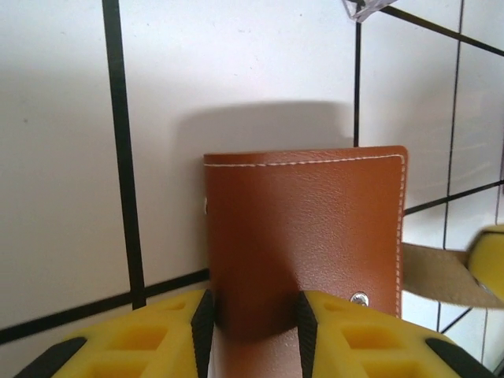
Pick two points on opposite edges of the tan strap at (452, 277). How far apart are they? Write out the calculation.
Actual size ~ 2.0 cm
Edges: (449, 303), (457, 251)
Apparent size = sqrt((457 - 449)**2 + (303 - 251)**2) = 53 px
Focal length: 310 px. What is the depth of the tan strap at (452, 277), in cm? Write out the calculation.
Depth = focal length * actual size / apparent size = 310 * 2.0 / 53 = 11.7 cm
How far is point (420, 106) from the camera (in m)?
0.17
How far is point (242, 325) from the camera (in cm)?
8.8
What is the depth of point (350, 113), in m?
0.14
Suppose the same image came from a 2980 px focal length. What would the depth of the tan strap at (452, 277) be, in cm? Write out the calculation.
Depth = focal length * actual size / apparent size = 2980 * 2.0 / 53 = 112.5 cm
